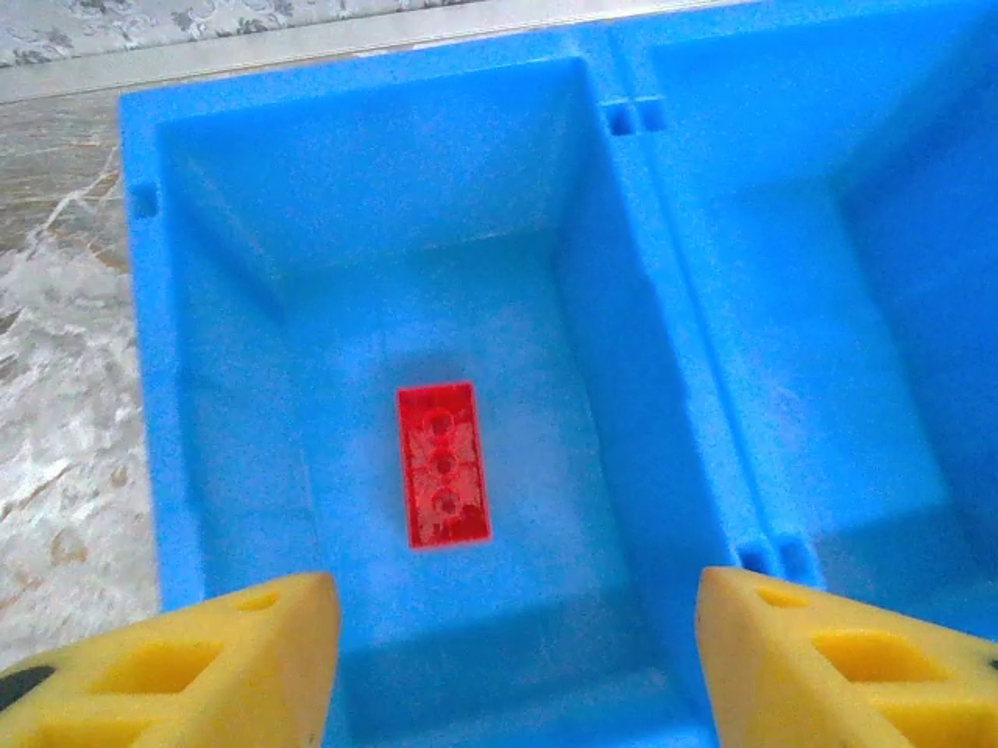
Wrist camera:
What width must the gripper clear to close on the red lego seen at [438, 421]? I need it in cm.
3.1 centimetres
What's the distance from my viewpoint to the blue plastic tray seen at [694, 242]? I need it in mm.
177 millimetres
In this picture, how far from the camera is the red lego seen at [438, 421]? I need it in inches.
9.9 inches
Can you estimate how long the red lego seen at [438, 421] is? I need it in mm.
65 millimetres
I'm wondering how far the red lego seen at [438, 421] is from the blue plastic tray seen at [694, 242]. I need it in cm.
12.5 centimetres
